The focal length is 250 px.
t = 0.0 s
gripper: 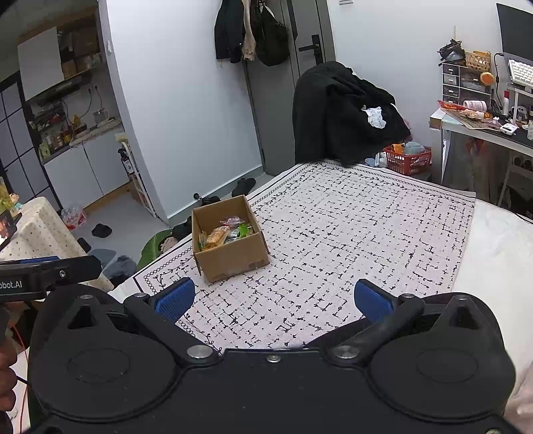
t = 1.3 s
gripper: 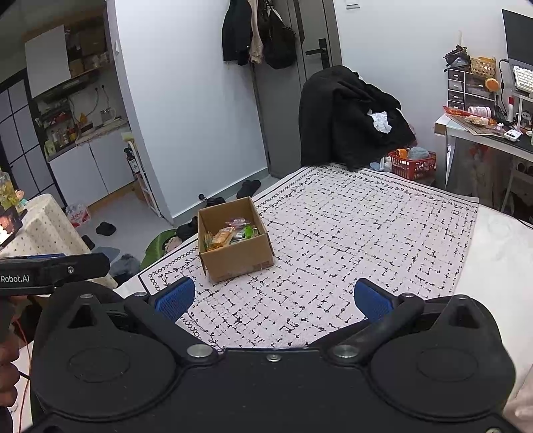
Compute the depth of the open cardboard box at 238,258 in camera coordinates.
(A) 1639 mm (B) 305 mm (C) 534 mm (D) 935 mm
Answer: C
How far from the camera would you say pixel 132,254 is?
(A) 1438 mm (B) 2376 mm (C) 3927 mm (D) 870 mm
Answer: A
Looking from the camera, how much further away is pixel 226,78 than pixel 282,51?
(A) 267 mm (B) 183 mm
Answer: A
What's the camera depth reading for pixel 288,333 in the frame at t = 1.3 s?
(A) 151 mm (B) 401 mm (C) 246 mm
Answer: B
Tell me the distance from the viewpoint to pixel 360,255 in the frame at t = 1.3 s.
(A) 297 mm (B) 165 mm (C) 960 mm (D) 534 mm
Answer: D
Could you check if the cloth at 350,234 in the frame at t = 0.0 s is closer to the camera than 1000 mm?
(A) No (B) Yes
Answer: B
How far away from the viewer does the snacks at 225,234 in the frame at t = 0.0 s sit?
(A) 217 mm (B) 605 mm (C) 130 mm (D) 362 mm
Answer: B
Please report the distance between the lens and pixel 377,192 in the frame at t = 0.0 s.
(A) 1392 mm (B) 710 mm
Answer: B
